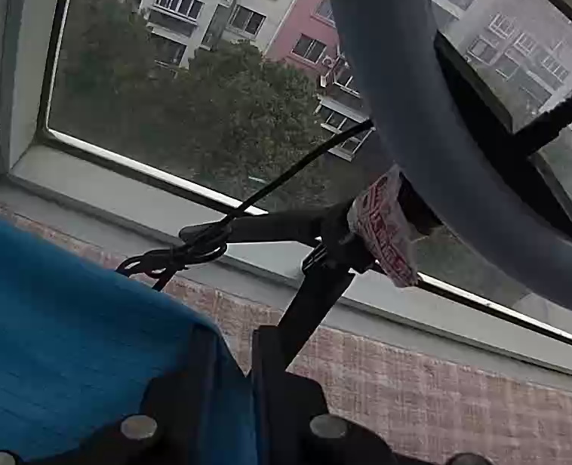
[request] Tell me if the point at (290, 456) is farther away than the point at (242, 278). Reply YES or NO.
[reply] NO
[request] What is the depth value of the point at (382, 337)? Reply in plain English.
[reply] The picture puts the point at (382, 337) at a depth of 41.4 cm.
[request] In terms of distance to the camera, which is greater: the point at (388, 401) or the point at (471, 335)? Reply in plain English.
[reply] Of the point at (388, 401) and the point at (471, 335), the more remote from the camera is the point at (471, 335).
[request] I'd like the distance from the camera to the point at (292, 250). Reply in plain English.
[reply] From the viewpoint of this photo, the point at (292, 250) is 39.7 cm away.
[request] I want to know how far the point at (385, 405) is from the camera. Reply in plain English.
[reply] Seen from the camera, the point at (385, 405) lies at a depth of 37.4 cm.
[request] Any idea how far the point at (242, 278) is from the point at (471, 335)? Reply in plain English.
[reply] The direct distance between the point at (242, 278) and the point at (471, 335) works out to 26.3 cm.
